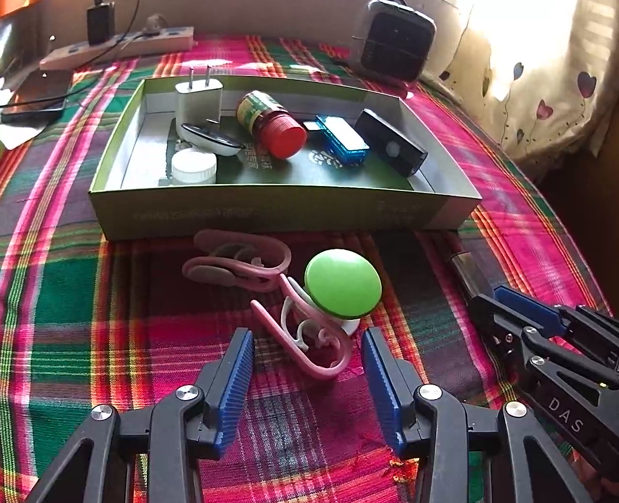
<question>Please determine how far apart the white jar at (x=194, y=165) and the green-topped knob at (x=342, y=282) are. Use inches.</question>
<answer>About 4.1 in.</answer>
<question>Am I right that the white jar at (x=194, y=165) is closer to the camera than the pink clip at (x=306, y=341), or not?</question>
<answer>No.</answer>
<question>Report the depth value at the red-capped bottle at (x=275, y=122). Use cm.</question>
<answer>About 18.7 cm.</answer>
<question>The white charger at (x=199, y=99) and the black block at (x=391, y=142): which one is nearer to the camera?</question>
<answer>The white charger.</answer>
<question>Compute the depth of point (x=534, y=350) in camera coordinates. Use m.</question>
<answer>About 0.106 m.</answer>
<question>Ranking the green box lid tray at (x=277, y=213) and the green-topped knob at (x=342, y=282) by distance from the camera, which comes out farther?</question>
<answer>The green box lid tray.</answer>
